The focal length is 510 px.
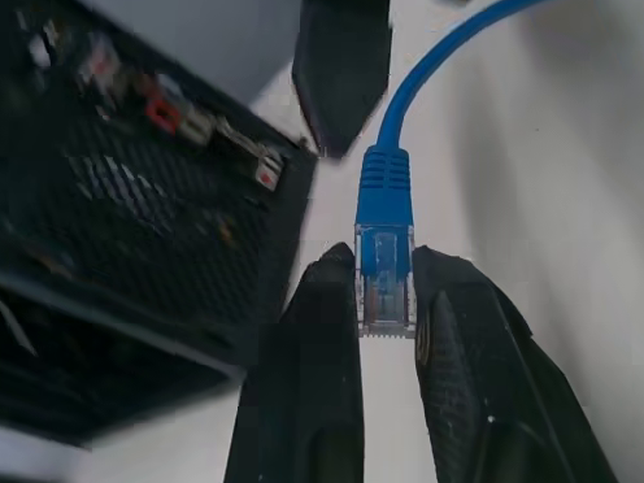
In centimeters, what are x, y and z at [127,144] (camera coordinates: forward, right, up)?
(30.0, -11.3, 5.7)

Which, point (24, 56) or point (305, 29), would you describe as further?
point (24, 56)

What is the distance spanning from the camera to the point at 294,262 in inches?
13.65

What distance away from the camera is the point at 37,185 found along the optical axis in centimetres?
25.9

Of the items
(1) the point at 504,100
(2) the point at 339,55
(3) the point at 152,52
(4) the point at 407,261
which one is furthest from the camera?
(3) the point at 152,52

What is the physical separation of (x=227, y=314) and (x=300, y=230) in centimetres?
8.8

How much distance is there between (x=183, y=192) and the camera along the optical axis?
312 millimetres

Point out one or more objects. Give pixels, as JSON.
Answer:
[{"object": "long bright-blue ethernet cable", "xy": [383, 277]}]

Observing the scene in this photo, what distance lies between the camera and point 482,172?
229mm

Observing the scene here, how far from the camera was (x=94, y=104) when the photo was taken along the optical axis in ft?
0.969

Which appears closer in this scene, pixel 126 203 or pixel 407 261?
pixel 407 261

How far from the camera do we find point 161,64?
1.110ft

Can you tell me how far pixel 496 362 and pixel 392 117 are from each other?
0.191 ft

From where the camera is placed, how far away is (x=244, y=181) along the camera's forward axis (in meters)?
0.346

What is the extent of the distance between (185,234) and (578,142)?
213 millimetres

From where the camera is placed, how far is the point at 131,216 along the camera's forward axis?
11.25 inches

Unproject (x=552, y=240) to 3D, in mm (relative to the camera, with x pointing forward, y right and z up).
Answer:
(179, 82, 0)

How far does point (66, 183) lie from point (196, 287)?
87 mm
